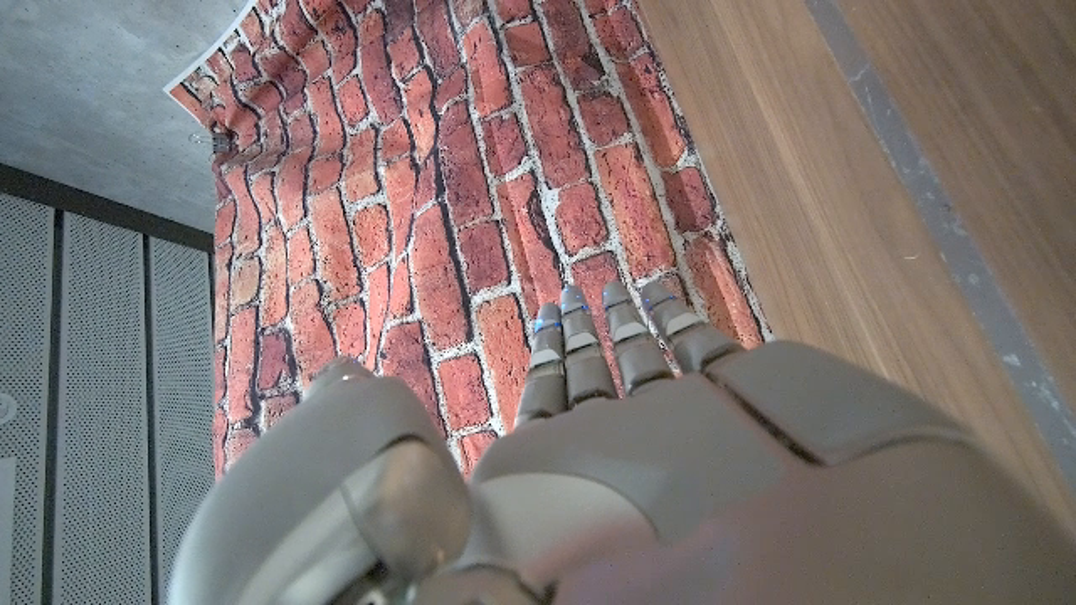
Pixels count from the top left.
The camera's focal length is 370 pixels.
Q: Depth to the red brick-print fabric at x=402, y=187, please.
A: 61.4 cm
